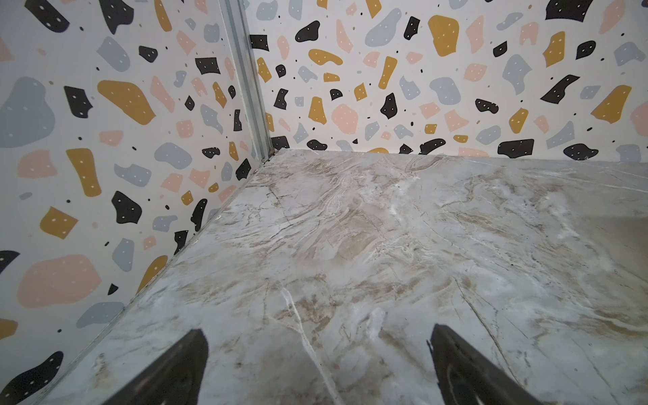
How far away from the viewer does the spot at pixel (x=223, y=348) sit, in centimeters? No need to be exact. About 20 cm.
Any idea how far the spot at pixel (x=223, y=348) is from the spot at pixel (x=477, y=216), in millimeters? About 329 mm.
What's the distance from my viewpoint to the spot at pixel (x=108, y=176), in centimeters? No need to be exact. About 27 cm.
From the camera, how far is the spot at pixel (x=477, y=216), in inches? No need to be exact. About 12 in.
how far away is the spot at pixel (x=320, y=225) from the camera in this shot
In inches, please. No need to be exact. About 12 in.
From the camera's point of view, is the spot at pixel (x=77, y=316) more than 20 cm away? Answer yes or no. Yes.
